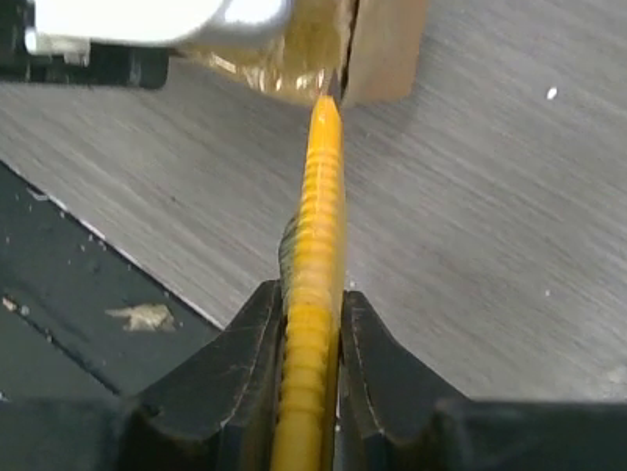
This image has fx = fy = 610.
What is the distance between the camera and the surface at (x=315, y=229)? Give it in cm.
12.6
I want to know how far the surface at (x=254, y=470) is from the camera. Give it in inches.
3.0
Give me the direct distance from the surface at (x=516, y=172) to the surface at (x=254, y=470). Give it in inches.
9.9
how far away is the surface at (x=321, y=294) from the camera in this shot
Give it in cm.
11.6
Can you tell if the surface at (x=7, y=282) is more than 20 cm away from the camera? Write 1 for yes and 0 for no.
1
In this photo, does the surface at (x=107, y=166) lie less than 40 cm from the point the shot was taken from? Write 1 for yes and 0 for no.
1
